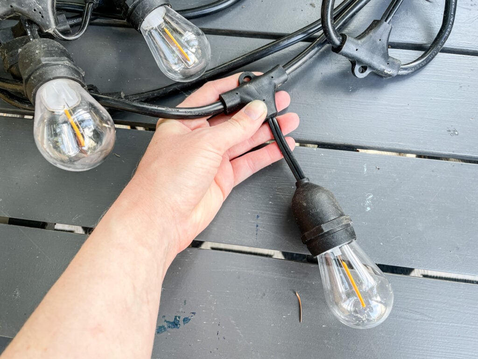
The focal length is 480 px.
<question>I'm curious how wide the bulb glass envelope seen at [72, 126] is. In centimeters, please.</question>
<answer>Roughly 5.9 cm.</answer>
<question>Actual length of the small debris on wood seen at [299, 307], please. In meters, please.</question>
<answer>Roughly 0.026 m.</answer>
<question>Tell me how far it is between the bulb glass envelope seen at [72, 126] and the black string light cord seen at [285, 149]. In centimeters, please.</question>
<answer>Roughly 17.4 cm.</answer>
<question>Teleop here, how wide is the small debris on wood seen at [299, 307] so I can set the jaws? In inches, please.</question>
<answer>Roughly 0.1 in.</answer>
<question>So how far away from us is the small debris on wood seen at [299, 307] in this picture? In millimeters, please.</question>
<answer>Roughly 419 mm.</answer>
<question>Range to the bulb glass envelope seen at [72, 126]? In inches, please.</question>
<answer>Roughly 14.3 in.</answer>
